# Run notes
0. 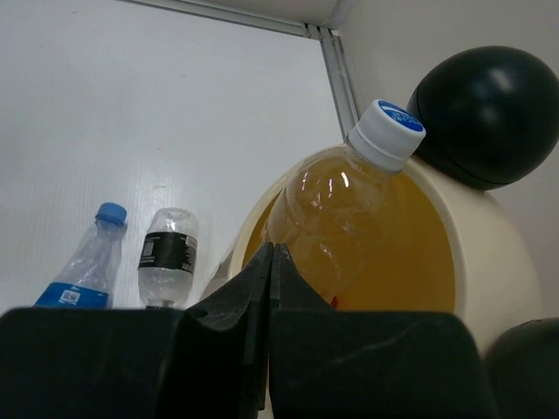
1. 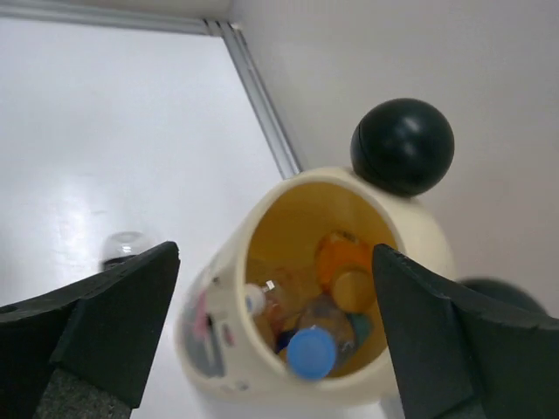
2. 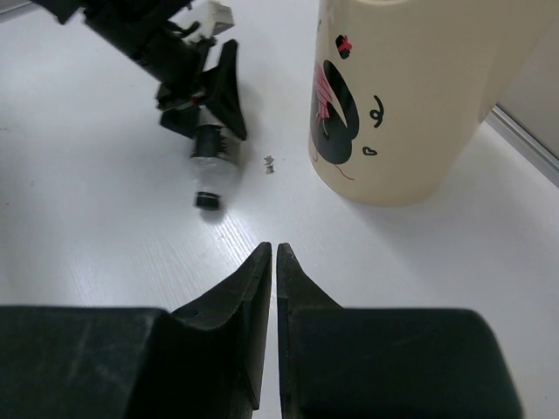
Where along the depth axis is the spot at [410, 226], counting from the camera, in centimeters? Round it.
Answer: Approximately 44 centimetres.
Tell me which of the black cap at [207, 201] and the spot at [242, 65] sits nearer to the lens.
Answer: The black cap at [207, 201].
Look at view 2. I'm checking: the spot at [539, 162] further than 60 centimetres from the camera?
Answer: No.
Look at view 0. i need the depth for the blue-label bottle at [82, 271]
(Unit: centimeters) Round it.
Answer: Approximately 39 centimetres.
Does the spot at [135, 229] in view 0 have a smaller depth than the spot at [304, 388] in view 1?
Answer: No.
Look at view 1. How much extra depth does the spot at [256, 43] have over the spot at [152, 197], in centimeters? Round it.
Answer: Approximately 23 centimetres.
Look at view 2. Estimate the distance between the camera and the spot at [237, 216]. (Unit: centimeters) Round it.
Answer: Approximately 45 centimetres.
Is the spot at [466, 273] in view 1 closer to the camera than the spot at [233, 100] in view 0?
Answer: Yes.
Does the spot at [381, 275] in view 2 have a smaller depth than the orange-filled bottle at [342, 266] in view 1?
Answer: No.
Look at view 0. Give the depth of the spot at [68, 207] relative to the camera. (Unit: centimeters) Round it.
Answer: Approximately 43 centimetres.
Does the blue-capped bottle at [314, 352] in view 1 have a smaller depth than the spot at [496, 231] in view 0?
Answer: No.
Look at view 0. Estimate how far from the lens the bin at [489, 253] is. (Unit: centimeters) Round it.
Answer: Approximately 16 centimetres.
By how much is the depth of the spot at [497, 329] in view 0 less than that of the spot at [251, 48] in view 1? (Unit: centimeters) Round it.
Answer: 63 centimetres.
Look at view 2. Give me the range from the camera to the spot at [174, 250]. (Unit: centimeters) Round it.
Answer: Approximately 43 centimetres.
